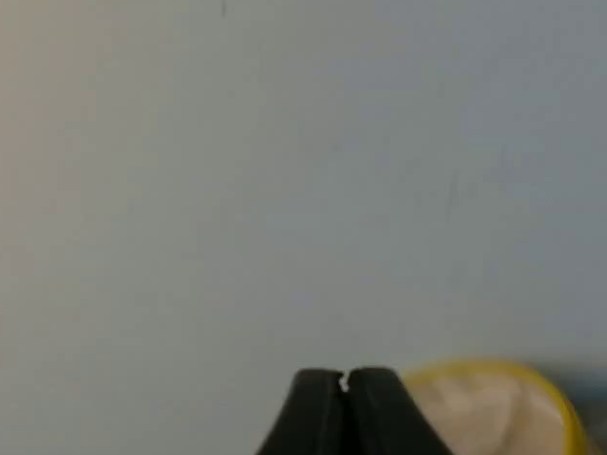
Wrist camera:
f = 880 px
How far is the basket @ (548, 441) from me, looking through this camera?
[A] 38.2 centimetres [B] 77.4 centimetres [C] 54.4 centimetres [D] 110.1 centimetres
[C]
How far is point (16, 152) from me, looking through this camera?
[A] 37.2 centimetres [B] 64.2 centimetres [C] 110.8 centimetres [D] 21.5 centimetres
[B]
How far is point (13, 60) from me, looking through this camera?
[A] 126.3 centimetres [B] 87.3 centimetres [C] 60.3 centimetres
[C]
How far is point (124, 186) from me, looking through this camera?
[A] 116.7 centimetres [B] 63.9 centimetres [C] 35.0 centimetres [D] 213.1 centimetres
[B]
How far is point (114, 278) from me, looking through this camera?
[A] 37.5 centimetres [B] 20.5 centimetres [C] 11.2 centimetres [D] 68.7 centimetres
[D]
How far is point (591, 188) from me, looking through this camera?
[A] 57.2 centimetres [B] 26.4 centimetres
[A]
